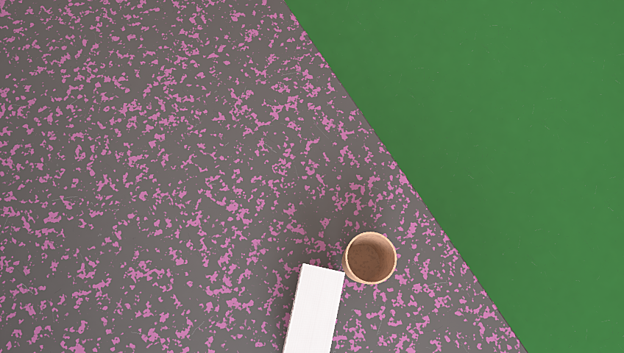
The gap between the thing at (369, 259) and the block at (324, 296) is 5 mm.
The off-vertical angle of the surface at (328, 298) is 90 deg.
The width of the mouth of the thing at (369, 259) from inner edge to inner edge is 45 mm.
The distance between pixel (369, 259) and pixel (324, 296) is 89 mm.
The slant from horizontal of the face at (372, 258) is 0 deg.
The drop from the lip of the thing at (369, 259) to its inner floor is 56 mm.
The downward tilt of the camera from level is 75 deg.
